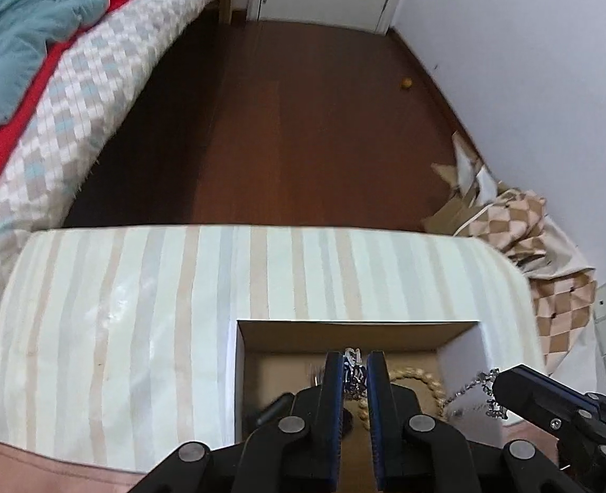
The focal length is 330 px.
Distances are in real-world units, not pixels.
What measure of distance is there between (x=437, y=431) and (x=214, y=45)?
1.855 metres

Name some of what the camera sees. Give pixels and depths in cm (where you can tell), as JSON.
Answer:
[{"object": "open white cardboard box", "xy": [462, 367], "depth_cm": 22.1}, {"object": "pink mat", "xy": [60, 489]}, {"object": "silver chain necklace", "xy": [354, 376]}, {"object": "striped cushion", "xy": [139, 319], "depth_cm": 24.9}]

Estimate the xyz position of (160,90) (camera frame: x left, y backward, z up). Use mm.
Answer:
(622, -1167, 662)

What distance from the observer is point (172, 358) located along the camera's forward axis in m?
0.236

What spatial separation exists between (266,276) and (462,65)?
138.6cm

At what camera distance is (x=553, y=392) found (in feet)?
0.331

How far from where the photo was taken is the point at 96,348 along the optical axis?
229 mm

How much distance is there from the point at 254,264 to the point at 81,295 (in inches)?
6.82

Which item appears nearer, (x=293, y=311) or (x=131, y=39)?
(x=293, y=311)

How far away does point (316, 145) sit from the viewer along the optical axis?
1077 mm

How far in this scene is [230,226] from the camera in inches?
12.21

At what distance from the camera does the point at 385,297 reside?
0.289m

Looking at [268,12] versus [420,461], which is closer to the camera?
[420,461]

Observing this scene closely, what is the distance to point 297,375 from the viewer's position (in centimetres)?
24.1

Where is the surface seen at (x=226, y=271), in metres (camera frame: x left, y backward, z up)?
(0.069, -0.284, -0.021)

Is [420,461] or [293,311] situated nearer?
[420,461]

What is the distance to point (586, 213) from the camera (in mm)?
608

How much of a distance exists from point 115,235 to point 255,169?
724 mm
